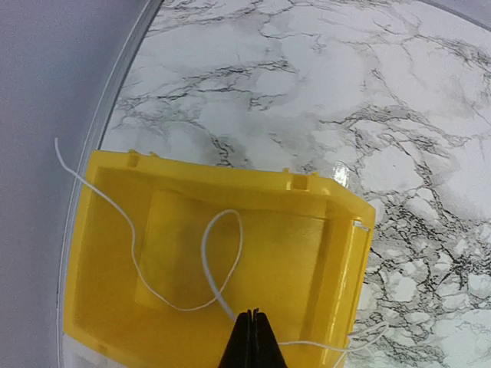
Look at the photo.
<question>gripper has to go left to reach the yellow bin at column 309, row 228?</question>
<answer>no</answer>
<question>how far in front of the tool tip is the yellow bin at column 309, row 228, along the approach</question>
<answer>9.7 cm</answer>
